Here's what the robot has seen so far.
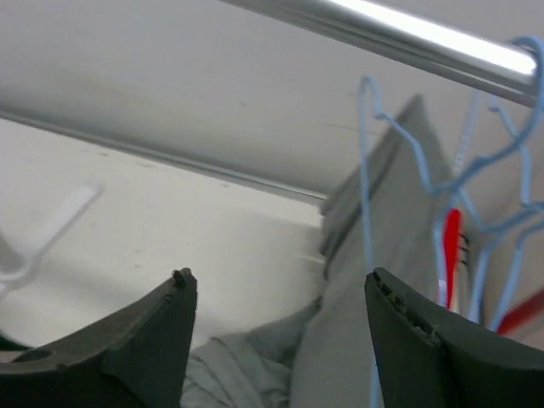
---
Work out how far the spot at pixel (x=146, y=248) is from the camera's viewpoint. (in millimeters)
Roughly 671 mm

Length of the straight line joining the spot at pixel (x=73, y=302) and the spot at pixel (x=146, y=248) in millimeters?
Roughly 131 mm

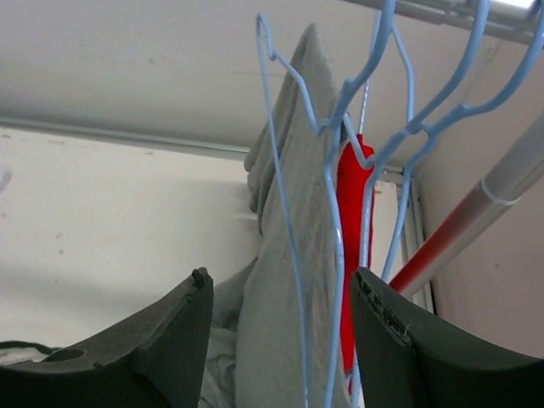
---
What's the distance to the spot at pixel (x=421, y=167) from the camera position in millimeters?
Roughly 797 mm

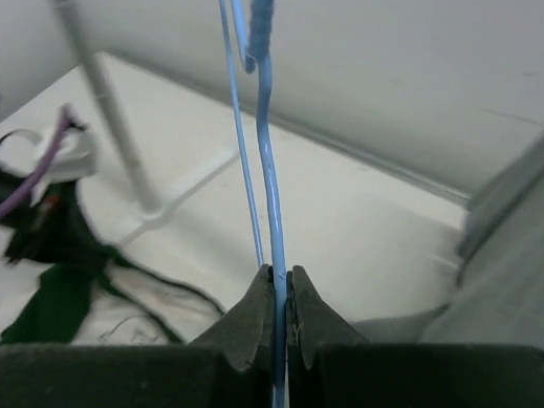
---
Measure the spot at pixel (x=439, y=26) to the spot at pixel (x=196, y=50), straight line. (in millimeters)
Roughly 466 mm

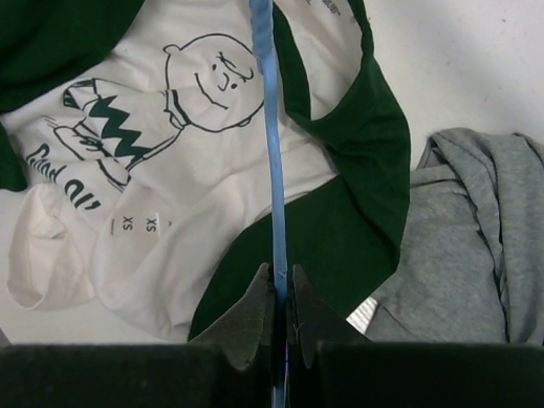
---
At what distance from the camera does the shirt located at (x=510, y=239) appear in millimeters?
Roughly 281 mm

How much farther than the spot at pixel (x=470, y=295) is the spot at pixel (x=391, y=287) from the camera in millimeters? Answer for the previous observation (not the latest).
Roughly 198 mm

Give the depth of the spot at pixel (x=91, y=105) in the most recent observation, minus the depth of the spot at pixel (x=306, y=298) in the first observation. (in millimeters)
-373 mm

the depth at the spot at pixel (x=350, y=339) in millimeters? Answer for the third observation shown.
Roughly 82 mm

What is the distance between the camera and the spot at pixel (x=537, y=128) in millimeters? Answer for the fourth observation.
Roughly 328 mm

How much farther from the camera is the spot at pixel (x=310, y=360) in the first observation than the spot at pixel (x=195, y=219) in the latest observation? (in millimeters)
213 mm

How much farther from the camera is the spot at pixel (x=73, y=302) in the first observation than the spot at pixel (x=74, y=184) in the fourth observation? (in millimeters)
325 mm

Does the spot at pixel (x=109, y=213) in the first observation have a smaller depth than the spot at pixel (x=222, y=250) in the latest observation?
No

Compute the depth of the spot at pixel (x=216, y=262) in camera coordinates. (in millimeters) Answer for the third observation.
Roughly 614 mm

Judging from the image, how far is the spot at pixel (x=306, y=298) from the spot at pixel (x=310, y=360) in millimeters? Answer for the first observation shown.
Roughly 167 mm

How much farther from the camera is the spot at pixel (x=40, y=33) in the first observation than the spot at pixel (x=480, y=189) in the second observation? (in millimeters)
445 mm

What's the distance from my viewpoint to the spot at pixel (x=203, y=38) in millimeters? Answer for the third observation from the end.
Roughly 589 mm

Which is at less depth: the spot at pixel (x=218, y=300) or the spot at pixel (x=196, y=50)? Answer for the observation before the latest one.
The spot at pixel (x=218, y=300)

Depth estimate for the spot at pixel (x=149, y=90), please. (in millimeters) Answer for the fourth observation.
Roughly 322 mm

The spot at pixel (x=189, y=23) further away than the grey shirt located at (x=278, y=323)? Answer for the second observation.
Yes

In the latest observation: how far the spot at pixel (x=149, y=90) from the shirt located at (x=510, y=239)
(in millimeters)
Roughly 289 mm

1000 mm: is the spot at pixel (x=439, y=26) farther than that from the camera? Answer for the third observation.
No

